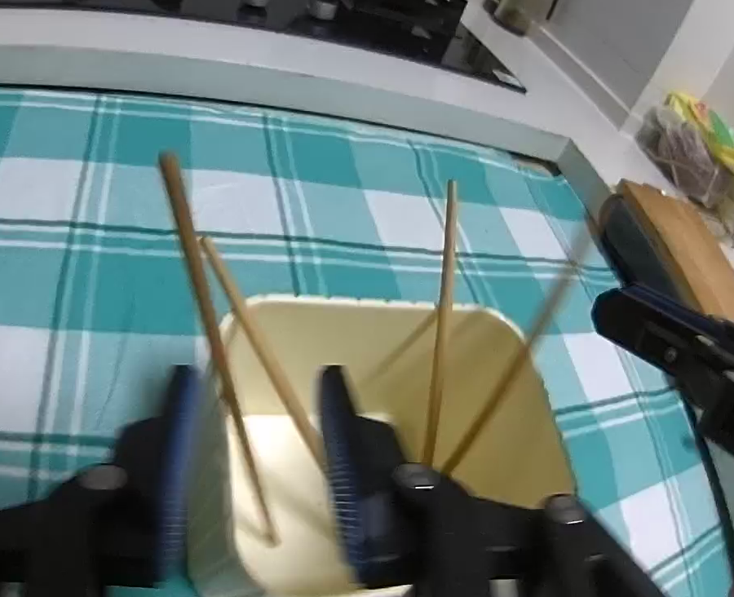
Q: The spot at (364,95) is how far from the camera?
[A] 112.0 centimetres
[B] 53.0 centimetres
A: [B] 53.0 centimetres
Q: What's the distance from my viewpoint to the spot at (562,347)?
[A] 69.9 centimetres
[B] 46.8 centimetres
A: [B] 46.8 centimetres
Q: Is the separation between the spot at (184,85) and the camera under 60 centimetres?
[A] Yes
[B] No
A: [A] Yes
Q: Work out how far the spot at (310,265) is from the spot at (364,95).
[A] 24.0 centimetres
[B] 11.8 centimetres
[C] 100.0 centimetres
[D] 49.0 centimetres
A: [A] 24.0 centimetres
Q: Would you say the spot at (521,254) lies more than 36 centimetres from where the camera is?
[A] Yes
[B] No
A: [A] Yes
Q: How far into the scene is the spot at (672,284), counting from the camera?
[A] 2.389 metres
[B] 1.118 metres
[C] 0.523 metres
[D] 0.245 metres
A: [C] 0.523 metres
